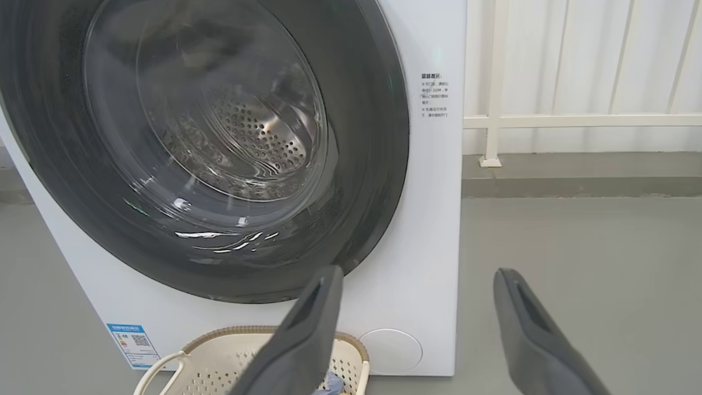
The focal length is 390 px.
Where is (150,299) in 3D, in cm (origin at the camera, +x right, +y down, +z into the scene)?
(-30.2, 15.6, 62.8)

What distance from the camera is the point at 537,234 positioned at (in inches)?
38.66

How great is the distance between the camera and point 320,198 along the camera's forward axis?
48.1cm

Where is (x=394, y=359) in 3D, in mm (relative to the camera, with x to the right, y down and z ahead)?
(68, 257, 603)

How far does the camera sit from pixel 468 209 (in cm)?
115.7

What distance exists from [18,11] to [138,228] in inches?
10.23

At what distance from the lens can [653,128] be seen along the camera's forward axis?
123.0cm

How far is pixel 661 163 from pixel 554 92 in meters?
0.438

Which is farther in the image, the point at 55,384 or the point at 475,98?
the point at 475,98

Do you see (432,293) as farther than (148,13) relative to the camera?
Yes

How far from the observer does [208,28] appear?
459 mm

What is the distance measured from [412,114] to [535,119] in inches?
36.62

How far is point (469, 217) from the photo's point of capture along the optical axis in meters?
1.118

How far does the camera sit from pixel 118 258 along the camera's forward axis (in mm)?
554

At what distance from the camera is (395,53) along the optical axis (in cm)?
38.6

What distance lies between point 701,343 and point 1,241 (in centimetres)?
182.7

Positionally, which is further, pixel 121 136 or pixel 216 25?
pixel 121 136
